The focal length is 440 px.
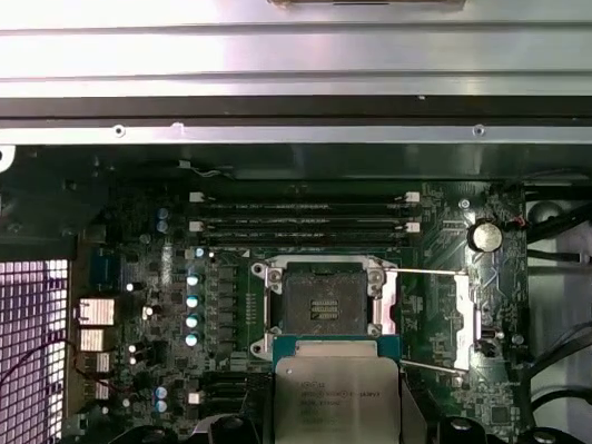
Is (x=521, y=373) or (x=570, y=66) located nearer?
(x=521, y=373)

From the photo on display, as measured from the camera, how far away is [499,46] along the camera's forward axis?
1.096 ft

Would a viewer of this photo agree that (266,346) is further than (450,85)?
No

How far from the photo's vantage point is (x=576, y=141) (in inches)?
6.39

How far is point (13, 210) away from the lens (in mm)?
201

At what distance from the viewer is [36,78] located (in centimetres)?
35.1

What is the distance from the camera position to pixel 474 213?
310 millimetres

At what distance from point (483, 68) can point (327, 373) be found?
0.283 m

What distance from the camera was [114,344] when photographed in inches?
12.12

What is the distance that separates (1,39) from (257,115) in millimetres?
306

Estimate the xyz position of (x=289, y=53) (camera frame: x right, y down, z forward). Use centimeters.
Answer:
(-0.5, -13.1, 34.3)

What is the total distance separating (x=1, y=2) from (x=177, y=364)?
12.52 inches

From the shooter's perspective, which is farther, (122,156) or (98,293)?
(98,293)

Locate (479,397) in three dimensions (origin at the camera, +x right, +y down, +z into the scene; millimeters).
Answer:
(127, 122, 303)

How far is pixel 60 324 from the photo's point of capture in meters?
0.279

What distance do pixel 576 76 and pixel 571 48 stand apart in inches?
0.88

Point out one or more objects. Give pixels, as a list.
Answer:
- cpu cover [463, 323]

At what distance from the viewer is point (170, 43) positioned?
0.347 meters
